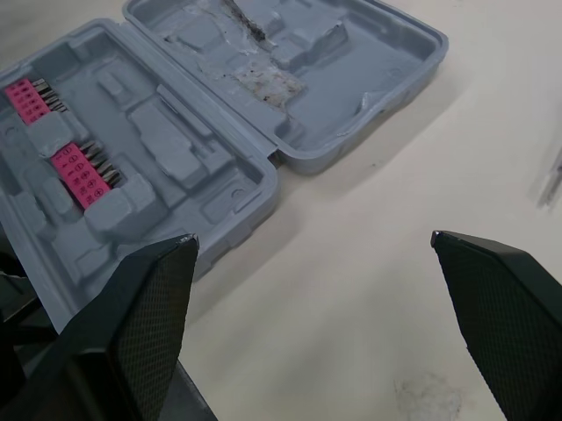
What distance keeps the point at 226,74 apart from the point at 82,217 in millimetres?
126

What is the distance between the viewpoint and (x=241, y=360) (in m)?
0.151

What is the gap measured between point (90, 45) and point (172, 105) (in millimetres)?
94

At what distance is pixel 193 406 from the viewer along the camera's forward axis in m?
0.144

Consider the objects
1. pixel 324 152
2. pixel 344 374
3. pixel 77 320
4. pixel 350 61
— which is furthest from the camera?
pixel 350 61

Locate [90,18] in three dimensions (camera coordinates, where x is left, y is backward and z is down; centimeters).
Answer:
(16.7, -29.3, -16.6)

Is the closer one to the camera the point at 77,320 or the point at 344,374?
the point at 77,320

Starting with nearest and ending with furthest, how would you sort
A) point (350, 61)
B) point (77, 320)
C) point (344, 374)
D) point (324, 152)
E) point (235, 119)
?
point (77, 320)
point (344, 374)
point (324, 152)
point (235, 119)
point (350, 61)

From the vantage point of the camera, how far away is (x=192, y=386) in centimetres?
14.9

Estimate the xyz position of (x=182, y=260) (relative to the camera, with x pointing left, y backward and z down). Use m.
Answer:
(0.027, -0.090, 0.013)

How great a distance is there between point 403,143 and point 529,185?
6.7cm

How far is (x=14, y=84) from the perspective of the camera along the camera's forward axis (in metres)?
0.227

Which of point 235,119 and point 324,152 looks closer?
point 324,152

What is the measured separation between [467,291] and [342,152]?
11.6 centimetres

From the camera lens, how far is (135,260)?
0.249 ft

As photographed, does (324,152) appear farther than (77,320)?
Yes

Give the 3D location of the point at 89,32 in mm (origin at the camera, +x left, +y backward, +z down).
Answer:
(138, -241, -126)

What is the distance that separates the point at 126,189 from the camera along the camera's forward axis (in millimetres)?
181

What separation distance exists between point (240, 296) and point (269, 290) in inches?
0.55

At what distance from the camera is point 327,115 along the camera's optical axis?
20.1 centimetres

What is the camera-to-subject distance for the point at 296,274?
0.546 ft

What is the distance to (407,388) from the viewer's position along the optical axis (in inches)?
5.61

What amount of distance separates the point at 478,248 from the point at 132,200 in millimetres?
158
